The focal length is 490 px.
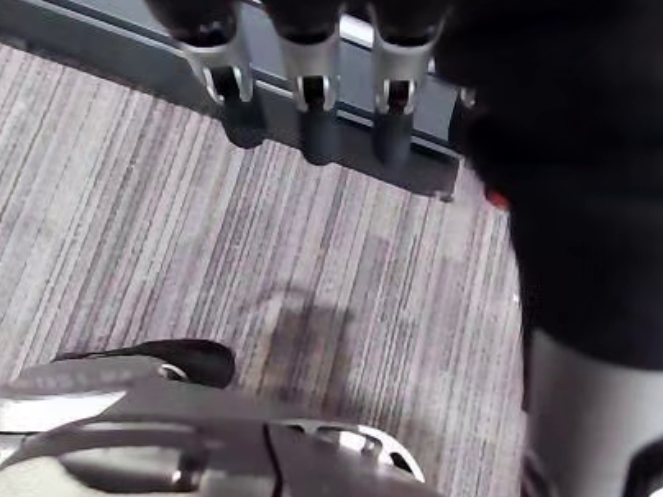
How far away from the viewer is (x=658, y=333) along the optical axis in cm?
6.5

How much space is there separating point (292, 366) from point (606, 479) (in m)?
0.49

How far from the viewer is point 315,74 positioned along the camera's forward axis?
15.7 centimetres

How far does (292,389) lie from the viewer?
21.36 inches

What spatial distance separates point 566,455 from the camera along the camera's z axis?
0.266 ft

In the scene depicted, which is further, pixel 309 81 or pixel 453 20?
pixel 309 81

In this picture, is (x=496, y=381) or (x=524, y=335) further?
(x=496, y=381)

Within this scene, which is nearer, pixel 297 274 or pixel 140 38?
pixel 140 38

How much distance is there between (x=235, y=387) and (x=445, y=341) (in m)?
0.24

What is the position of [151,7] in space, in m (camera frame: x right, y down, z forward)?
(-0.036, -0.049, 0.107)

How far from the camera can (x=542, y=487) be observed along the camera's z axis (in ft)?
0.29

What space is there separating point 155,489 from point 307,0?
0.468 ft

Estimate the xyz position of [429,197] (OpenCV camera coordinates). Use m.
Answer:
(0.123, -0.063, 0.616)

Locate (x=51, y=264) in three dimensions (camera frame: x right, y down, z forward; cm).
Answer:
(-28.2, 1.8, 53.2)

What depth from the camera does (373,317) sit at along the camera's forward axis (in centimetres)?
57.3

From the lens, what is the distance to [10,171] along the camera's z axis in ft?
1.79

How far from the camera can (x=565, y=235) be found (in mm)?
65

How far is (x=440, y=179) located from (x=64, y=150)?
0.41m

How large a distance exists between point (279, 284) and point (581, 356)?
1.646 feet

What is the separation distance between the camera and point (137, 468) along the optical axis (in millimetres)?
163

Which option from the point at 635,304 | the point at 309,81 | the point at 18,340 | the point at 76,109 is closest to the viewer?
the point at 635,304

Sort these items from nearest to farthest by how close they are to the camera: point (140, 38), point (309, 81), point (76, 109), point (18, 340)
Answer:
point (309, 81) < point (140, 38) < point (18, 340) < point (76, 109)

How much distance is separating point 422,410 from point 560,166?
0.54m
